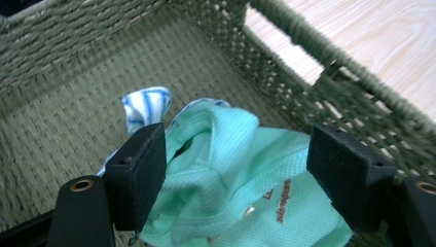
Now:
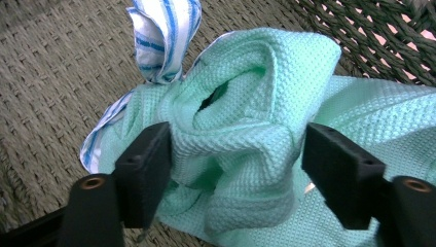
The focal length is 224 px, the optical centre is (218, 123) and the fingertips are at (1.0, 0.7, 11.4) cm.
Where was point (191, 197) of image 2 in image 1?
[169, 222]
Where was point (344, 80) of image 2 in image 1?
[279, 132]
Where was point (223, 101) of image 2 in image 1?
[188, 151]
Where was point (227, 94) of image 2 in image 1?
[191, 146]
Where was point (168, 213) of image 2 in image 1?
[151, 235]
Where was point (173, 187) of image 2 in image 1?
[156, 215]
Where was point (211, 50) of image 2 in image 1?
[181, 115]
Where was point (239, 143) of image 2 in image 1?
[185, 182]
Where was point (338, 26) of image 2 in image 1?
[274, 92]
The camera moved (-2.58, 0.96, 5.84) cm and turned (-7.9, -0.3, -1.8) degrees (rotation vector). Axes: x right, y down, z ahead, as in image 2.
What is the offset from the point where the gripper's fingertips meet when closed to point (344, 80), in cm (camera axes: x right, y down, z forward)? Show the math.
Match in image 1: (279, 132)
Lens distortion: small
With the camera's turn undone = (279, 132) rotated by (7.9, 0.3, 1.8) degrees = (281, 103)
Shift in x = 281 - 344 = -63 px
Pixels from centre = 281 - 218 = 63 px
Depth = (focal length × move right - pixels from centre × move ahead) / shift = (224 × (-2.58) - 63 × 5.84) / (-63) = (-577.92 - 367.92) / (-63) = -945.84 / (-63) = 15.0 cm
Right of the camera ≈ 8.6 cm
Down from the camera ≈ -2.9 cm
Offset = (right, down, depth) - fingertips = (8.6, -2.9, 15.0) - (1.0, 0.7, 11.4) = (7.6, -3.6, 3.6) cm
Is that point where the fingertips would close? no
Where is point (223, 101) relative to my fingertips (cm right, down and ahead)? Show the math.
Match in image 1: (188, 151)
Lens distortion: small
With the camera's turn undone = (188, 151) rotated by (7.9, 0.3, 1.8) degrees = (189, 119)
Shift in x = 189 - 223 = -34 px
Pixels from centre = 189 - 218 = -29 px
Depth = (focal length × move right - pixels from centre × move ahead) / shift = (224 × (-2.58) - (-29) × 5.84) / (-34) = (-577.92 - (-169.36)) / (-34) = -408.56 / (-34) = 12.0 cm
Right of the camera = (x - centre x) × depth / focal length = (223 - 218) × 12.0 / 224 = 0.3 cm
Down from the camera = (y - centre y) × depth / focal length = (101 - 123) × 12.0 / 224 = -1.2 cm
Offset = (right, down, depth) - fingertips = (0.3, -1.2, 12.0) - (1.0, 0.7, 11.4) = (-0.7, -1.9, 0.6) cm
Is that point where the fingertips would close? maybe
